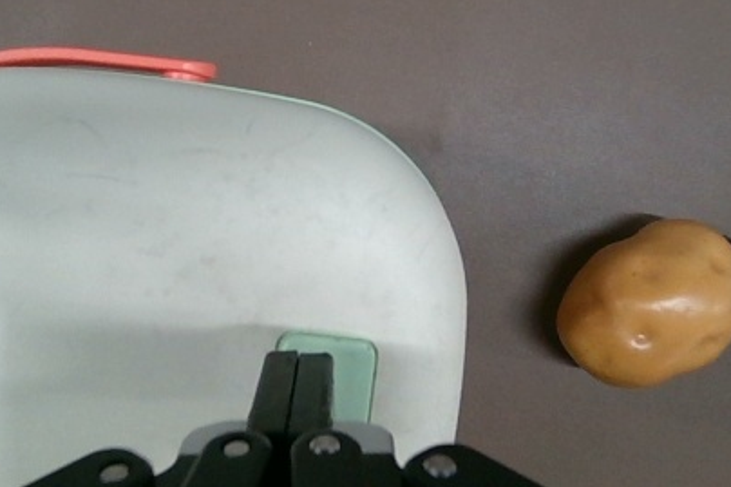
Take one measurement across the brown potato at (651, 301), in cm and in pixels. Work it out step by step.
Physical span ~ 6.4 cm
Endpoints: (620, 241), (688, 371)
Span in the image = sqrt((688 - 620)**2 + (371 - 241)**2) = 147 px
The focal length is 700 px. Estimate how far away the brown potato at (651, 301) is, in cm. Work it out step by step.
Depth = focal length * physical span / span in the image = 700 * 6.4 / 147 = 30.5 cm
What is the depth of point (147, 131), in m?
0.185
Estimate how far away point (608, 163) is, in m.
0.365
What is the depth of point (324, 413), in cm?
12.7
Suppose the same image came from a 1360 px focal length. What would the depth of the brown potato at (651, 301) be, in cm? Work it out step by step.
Depth = focal length * physical span / span in the image = 1360 * 6.4 / 147 = 59.2 cm
